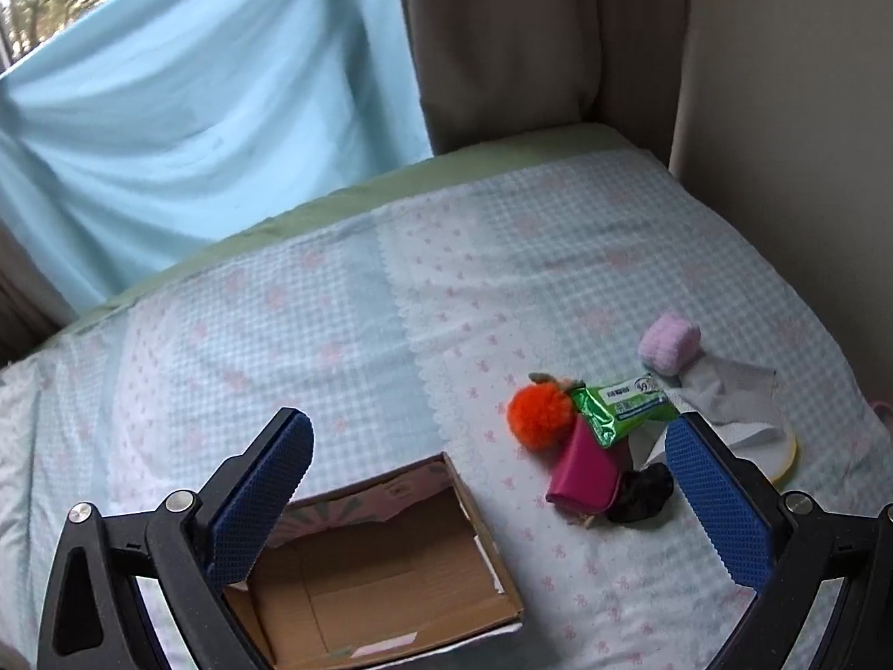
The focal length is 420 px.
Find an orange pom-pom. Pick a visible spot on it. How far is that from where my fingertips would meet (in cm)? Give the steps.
Where the fingertips would meet: at (491, 402), depth ~ 13.1 cm
Orange pom-pom: at (538, 413), depth ~ 41.8 cm
Ahead = object depth - fingertip depth = 41.8 - 13.1 = 28.7 cm
Right of the fingertips ~ 4.8 cm
Down from the fingertips ~ 8.8 cm
Straight-line distance = sqrt(ahead**2 + right**2 + down**2) = sqrt(28.7**2 + 4.8**2 + 8.8**2) = 30.4 cm
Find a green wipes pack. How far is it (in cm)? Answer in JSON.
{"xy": [613, 410], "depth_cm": 40.8}
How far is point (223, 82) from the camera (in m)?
0.70
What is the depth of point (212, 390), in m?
0.53
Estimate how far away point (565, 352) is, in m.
0.52
